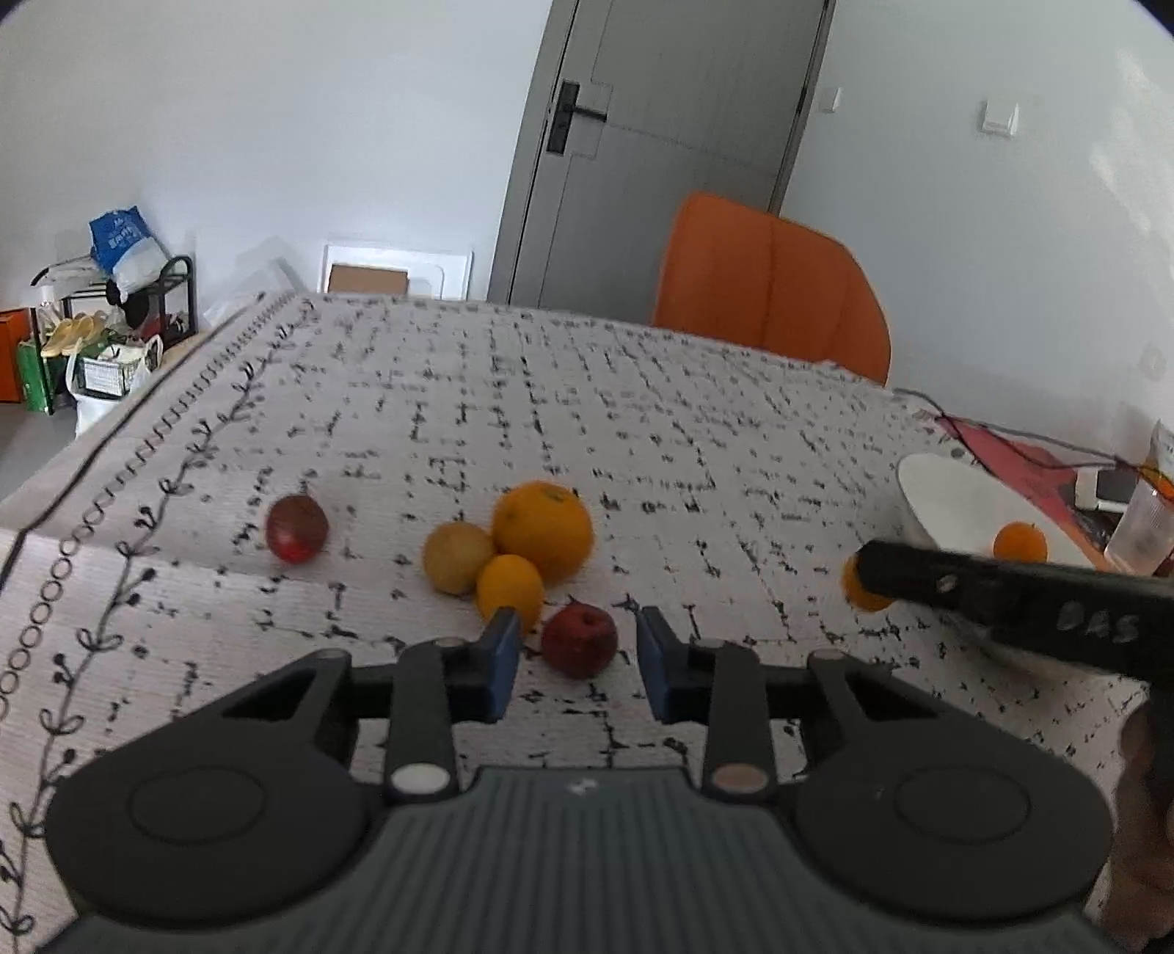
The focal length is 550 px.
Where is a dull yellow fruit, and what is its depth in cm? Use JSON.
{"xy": [457, 556], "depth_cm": 18.2}
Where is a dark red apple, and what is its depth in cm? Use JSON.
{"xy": [580, 639], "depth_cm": 16.5}
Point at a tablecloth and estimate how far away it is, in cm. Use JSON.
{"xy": [661, 441], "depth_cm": 31.4}
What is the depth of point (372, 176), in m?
1.328
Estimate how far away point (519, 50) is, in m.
1.178
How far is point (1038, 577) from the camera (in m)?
0.087
